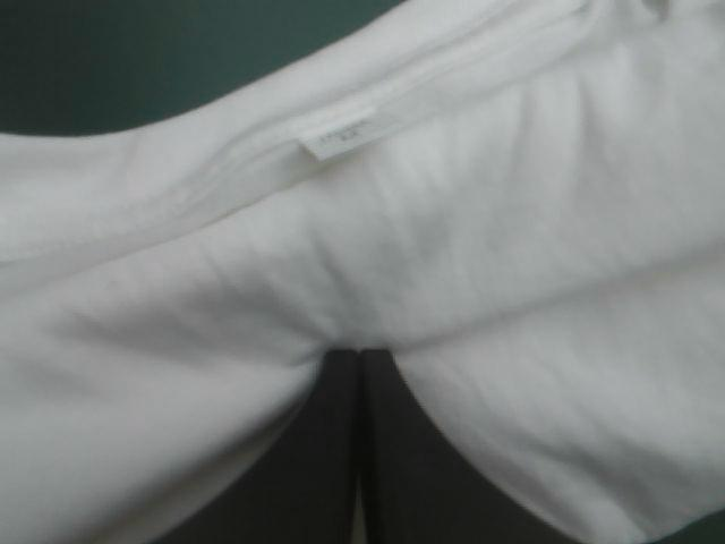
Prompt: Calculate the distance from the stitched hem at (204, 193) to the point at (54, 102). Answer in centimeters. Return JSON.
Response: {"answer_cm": 3.9}

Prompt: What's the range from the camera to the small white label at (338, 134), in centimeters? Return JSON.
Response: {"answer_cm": 11.8}

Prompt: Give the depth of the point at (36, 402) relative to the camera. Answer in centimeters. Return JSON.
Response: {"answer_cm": 10.6}

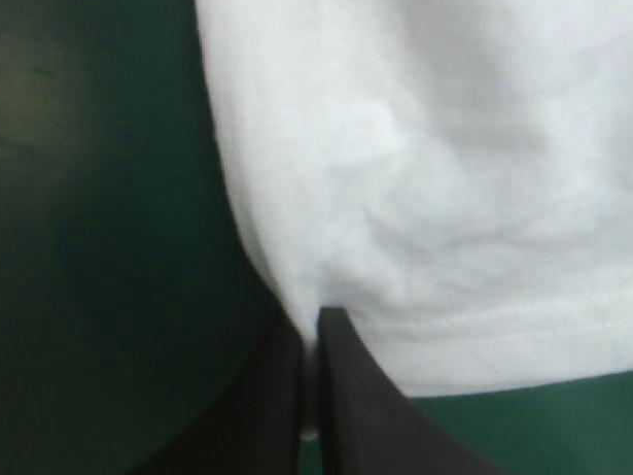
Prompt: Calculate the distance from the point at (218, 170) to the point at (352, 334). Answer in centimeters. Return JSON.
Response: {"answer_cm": 4.2}

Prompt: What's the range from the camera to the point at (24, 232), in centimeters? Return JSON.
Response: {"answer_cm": 10.1}

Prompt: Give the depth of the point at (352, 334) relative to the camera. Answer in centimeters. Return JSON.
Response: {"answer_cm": 10.2}

